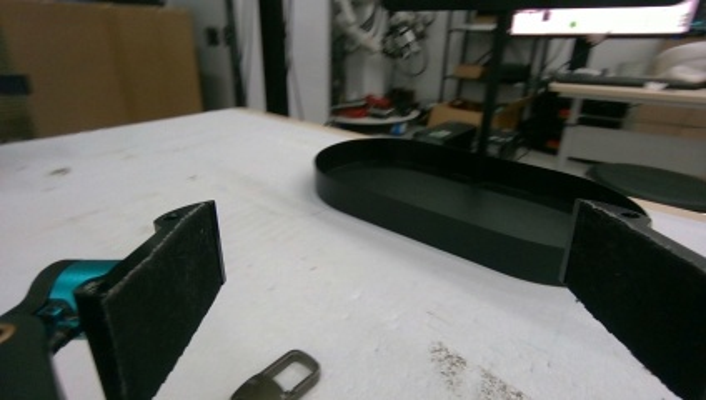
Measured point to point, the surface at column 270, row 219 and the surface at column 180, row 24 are 1.9 m apart.
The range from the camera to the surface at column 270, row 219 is 0.3 m.
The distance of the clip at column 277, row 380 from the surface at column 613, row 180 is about 1.1 m.
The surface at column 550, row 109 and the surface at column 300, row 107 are 1.6 m apart.
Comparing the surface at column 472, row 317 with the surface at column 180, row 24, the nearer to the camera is the surface at column 472, row 317.
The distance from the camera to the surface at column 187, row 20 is 1.8 m.
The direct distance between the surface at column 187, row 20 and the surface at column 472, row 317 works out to 2.1 m.
